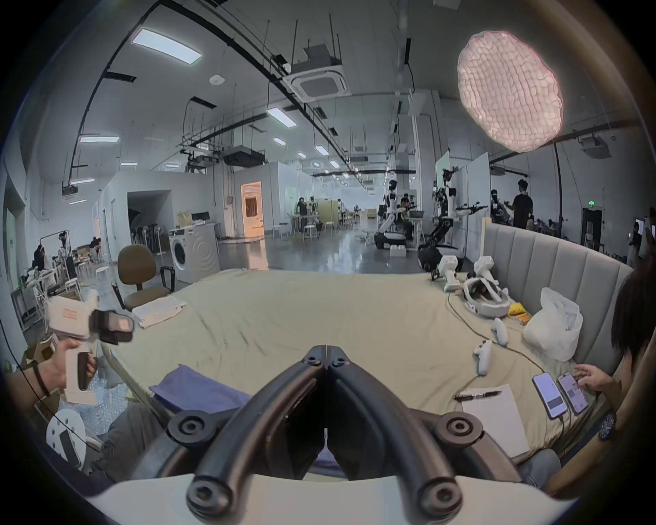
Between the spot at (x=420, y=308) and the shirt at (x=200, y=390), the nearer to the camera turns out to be the shirt at (x=200, y=390).
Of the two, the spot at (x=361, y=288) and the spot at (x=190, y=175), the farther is the spot at (x=190, y=175).
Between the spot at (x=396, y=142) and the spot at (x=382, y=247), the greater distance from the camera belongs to the spot at (x=396, y=142).
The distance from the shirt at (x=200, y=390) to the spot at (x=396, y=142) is 27 feet.
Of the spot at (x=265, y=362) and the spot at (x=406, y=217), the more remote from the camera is the spot at (x=406, y=217).
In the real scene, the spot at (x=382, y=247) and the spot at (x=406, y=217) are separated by 3 feet, point to point.
